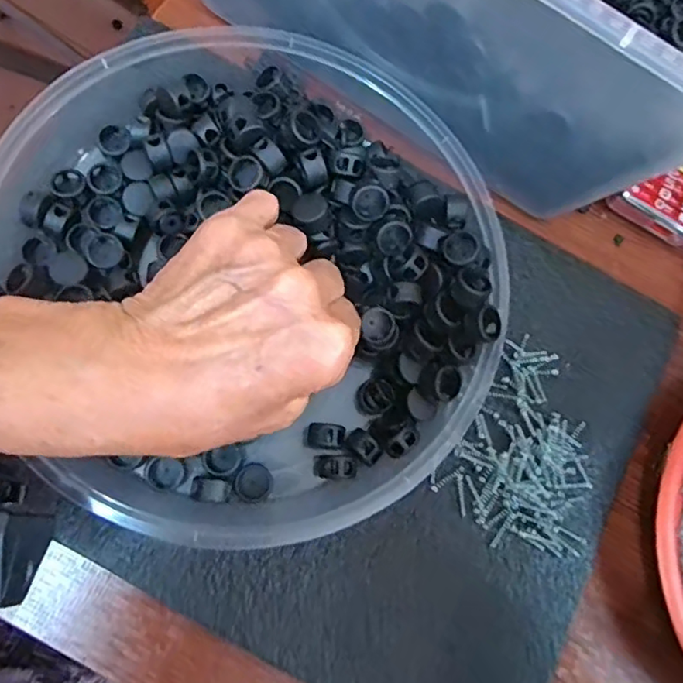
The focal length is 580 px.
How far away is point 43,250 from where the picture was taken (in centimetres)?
26.2

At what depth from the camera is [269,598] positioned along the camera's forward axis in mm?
259

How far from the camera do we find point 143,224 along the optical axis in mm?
270

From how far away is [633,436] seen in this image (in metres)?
0.305

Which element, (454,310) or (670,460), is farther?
(670,460)

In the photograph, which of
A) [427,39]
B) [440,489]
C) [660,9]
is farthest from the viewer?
[660,9]

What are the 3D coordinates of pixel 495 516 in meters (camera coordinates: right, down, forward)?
(0.074, 0.085, 0.283)

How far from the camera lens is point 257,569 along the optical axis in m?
0.261

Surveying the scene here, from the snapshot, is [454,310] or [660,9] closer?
[454,310]

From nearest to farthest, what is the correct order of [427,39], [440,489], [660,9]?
[427,39], [440,489], [660,9]

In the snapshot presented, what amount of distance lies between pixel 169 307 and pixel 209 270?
0.062ft

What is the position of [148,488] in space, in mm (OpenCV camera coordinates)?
(-84, 64, 249)

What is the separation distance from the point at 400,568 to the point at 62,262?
210 millimetres

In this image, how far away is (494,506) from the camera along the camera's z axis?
0.283 metres

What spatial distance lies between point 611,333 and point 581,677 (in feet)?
0.565

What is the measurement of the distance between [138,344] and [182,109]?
0.462ft

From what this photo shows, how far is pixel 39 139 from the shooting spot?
10.11 inches

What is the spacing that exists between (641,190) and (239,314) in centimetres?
25.5

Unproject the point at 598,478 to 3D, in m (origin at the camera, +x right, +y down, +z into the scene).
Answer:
(0.130, 0.069, 0.299)

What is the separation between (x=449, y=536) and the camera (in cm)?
28.0

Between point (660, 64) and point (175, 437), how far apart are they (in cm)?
20.1

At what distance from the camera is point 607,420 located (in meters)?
0.304
